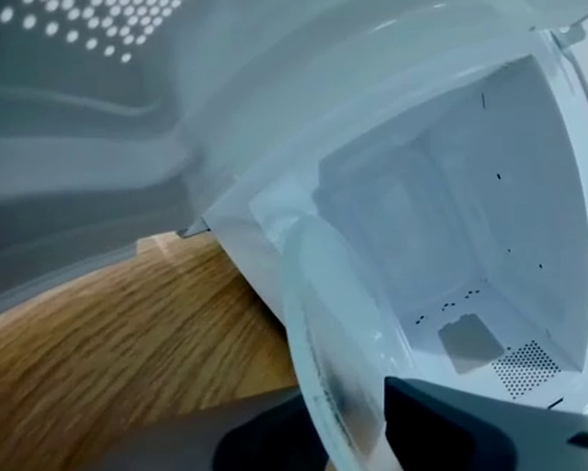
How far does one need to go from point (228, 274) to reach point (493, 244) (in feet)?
1.07

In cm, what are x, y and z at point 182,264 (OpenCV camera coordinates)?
(-6.2, 1.4, 11.8)

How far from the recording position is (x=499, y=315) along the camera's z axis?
0.642ft

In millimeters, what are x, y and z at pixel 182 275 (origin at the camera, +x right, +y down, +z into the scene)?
(-60, 20, 114)

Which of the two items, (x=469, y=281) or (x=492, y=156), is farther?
(x=469, y=281)

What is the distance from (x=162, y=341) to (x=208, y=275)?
4.9 centimetres

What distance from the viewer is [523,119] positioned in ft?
0.28

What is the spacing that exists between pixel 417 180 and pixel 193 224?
0.31 meters

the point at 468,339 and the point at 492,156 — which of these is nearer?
the point at 492,156

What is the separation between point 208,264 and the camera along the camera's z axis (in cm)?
13.4

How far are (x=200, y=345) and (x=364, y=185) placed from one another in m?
0.30

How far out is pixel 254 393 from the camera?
10.0 cm

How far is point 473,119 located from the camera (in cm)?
14.2

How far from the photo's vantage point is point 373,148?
27.5cm

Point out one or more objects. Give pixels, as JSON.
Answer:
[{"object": "clear glass turntable plate", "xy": [333, 365]}]

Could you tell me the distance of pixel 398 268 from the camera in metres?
0.33

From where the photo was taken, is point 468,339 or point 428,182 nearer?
point 468,339

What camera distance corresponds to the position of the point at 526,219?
0.449 ft
